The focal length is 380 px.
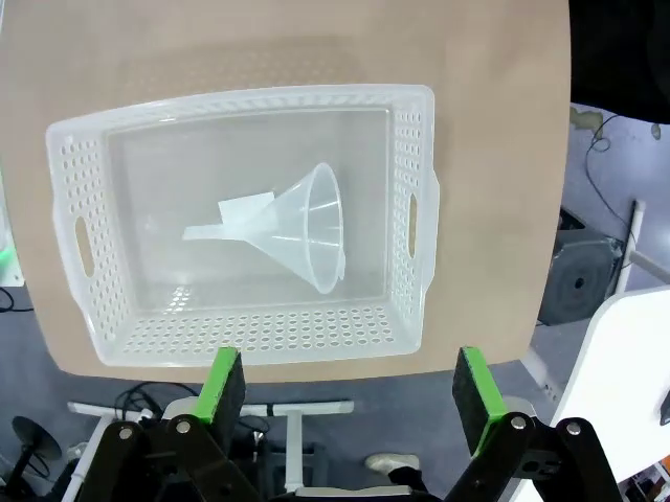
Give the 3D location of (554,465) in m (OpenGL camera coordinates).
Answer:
(0.060, -0.058, -0.081)

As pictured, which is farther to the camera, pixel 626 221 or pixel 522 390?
pixel 522 390

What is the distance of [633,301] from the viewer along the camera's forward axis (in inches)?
16.89

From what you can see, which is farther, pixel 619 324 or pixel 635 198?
pixel 635 198

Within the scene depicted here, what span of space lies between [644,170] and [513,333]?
1.585 meters

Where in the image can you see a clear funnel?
(304, 226)

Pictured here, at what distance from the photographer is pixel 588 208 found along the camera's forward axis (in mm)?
1354

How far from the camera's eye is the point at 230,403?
0.114 m

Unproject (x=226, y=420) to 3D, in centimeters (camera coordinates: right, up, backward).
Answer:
(-3.4, -5.1, -10.7)

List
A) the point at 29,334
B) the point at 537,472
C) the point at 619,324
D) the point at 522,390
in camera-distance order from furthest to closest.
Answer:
the point at 522,390 → the point at 29,334 → the point at 619,324 → the point at 537,472

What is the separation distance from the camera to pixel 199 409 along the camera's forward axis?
9.9 cm

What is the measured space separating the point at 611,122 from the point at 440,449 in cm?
175.2

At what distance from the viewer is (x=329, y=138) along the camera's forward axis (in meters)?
0.314

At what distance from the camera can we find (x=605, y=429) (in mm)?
531

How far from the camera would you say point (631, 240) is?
55.16 inches

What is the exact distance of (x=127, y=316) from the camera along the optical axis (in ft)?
1.100

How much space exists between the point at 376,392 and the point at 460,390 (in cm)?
151.8

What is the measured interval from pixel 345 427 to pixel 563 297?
1.113 m
